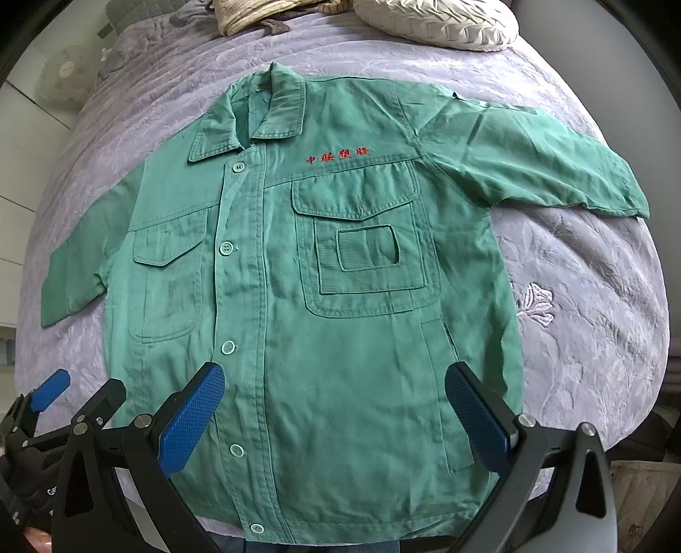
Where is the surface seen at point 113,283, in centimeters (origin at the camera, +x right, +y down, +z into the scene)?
(-32.8, -0.8, 28.4)

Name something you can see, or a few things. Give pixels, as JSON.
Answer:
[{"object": "bedspread", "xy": [587, 306]}]

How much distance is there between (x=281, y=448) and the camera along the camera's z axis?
0.202 meters

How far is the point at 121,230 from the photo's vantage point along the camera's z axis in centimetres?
31.3

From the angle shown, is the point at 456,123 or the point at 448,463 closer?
the point at 448,463

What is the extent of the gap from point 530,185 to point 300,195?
0.901ft

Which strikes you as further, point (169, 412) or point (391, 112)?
point (391, 112)

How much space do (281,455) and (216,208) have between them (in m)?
0.285

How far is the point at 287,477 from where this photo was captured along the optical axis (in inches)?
7.59

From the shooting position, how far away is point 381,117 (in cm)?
27.2

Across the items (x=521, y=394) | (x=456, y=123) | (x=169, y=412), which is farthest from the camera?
(x=456, y=123)

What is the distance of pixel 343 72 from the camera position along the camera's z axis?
30.4 centimetres

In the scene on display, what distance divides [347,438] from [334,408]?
29mm

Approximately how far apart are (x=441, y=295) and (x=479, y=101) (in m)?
0.292

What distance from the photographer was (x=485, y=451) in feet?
0.217

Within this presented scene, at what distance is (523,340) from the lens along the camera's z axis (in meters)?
0.209

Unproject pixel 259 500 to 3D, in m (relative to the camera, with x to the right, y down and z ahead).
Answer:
(-0.076, 0.213, 0.191)

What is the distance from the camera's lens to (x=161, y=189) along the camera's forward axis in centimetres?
31.2
